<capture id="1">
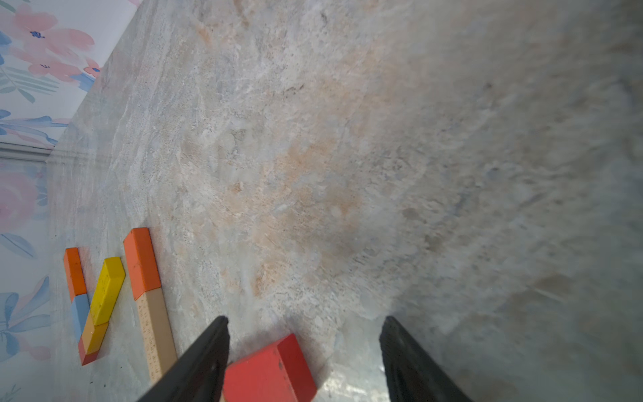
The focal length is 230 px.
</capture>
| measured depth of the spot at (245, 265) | 6.0 inches |
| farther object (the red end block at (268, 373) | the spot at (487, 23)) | the red end block at (268, 373) |
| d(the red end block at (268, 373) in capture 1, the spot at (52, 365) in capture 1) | 28.4 inches |
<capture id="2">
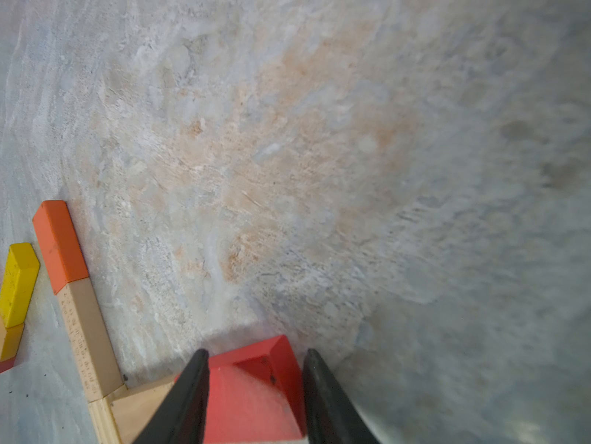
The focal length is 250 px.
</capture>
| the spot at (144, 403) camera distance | 5.0 inches |
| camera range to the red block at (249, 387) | 3.7 inches |
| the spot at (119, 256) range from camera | 5.7 inches |
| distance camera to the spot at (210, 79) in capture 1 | 6.9 inches |
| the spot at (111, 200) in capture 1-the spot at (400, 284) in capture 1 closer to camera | the spot at (400, 284) in capture 1 |
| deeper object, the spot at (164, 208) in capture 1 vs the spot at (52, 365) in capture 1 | the spot at (52, 365) in capture 1 |
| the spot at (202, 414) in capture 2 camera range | 3.2 inches |
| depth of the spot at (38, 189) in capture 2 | 7.4 inches |
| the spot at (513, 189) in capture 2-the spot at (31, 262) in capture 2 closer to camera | the spot at (513, 189) in capture 2 |
